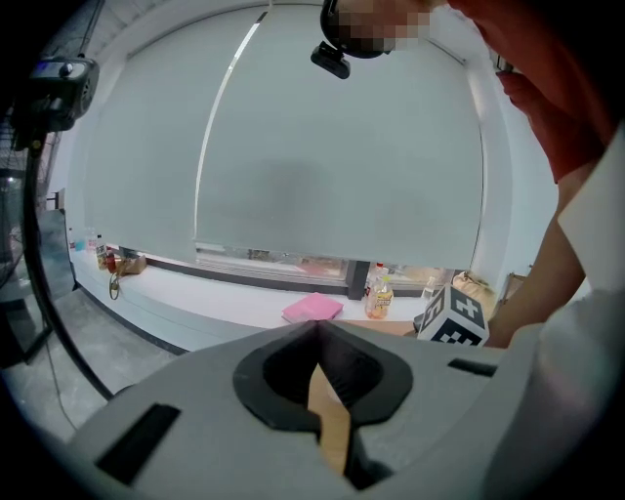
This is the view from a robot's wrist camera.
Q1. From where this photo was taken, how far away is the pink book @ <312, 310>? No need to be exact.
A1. 24in.

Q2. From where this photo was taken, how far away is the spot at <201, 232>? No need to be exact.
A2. 24in.

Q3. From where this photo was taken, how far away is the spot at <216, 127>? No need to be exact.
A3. 20in.

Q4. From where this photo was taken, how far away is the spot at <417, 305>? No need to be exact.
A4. 30in.

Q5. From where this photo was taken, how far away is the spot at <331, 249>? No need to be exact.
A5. 26in.

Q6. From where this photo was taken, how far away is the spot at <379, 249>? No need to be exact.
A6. 26in.

